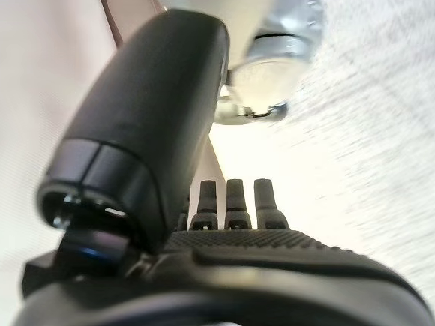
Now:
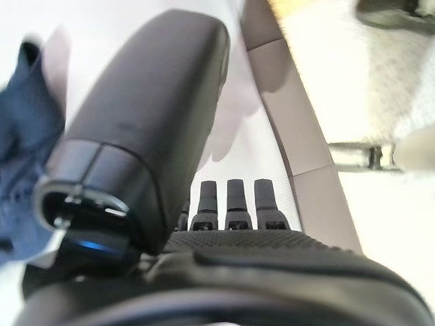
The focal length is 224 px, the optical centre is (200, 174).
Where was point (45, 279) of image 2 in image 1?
on the gripper
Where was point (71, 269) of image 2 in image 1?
on the gripper
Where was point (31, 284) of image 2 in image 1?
on the gripper
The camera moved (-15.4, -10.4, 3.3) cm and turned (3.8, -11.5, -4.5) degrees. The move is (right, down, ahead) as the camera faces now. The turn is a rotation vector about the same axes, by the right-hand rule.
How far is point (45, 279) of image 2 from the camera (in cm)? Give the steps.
Same point in image 1: it moves with the camera, so can't triangulate
Depth by eye ≈ 5.1 cm
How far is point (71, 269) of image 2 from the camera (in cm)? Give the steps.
Same point in image 1: it moves with the camera, so can't triangulate
Depth by eye ≈ 5.2 cm
